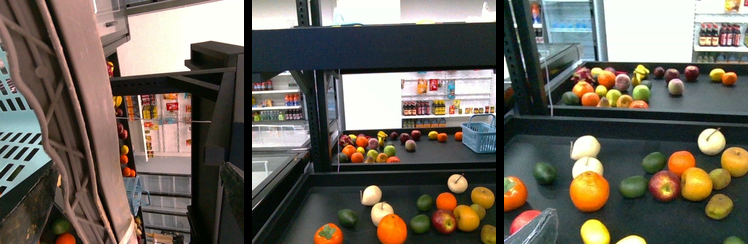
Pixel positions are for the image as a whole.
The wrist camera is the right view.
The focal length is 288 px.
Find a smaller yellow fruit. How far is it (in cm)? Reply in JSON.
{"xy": [595, 235], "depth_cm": 60.4}
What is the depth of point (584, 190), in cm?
69.3
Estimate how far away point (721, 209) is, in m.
0.70
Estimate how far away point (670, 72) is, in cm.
181.9
